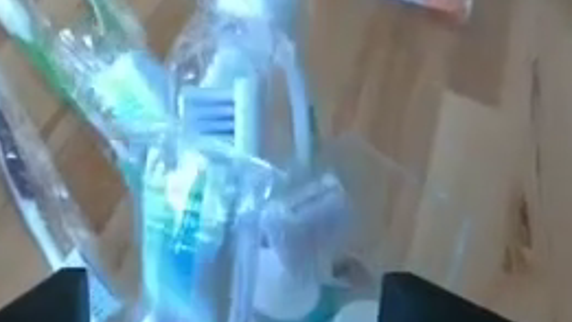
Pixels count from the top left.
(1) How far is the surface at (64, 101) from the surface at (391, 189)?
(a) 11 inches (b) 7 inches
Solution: (b)
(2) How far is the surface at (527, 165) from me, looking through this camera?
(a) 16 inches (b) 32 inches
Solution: (a)
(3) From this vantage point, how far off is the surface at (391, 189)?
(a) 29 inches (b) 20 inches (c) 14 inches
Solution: (c)
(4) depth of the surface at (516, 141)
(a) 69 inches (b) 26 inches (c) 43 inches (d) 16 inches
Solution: (d)
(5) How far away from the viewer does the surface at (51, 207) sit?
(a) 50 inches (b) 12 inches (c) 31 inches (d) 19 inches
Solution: (b)
